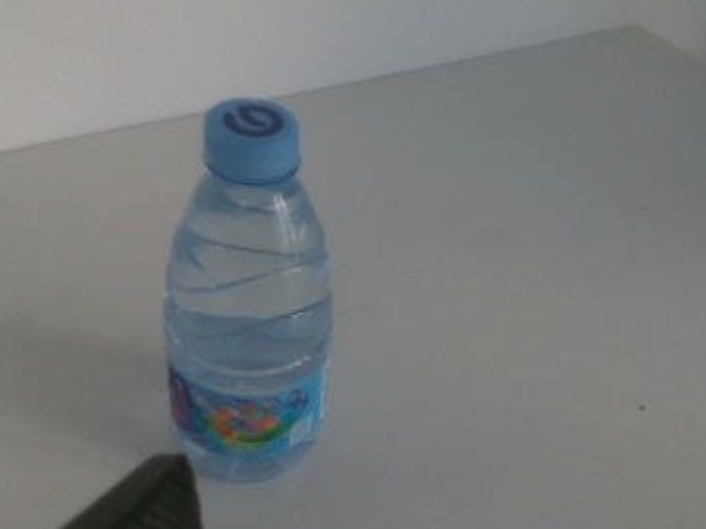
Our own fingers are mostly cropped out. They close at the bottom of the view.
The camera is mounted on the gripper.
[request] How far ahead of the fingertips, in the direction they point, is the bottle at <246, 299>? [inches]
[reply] 7.7 inches
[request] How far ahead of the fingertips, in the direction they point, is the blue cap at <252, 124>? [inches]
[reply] 7.7 inches
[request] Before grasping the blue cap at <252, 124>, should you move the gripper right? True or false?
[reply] False
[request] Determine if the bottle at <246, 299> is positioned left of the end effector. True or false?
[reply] True
